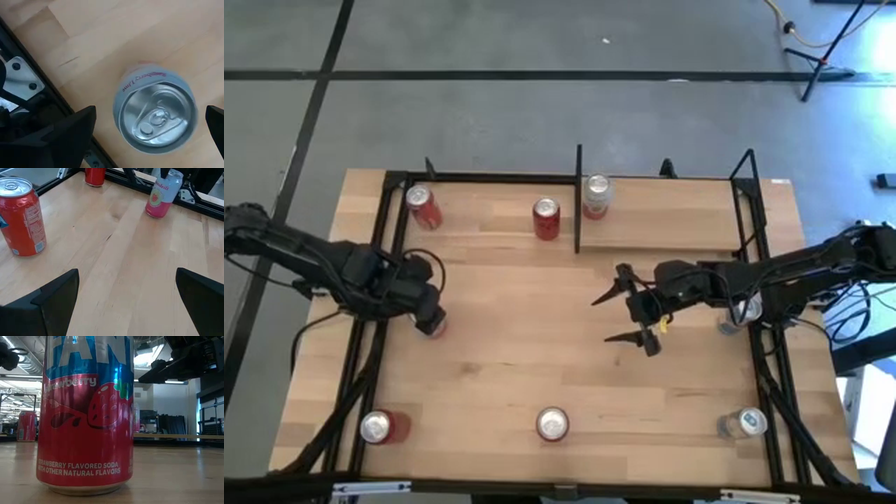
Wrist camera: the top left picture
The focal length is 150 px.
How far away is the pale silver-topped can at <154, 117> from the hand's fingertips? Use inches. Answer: 0.3 inches from the fingertips.
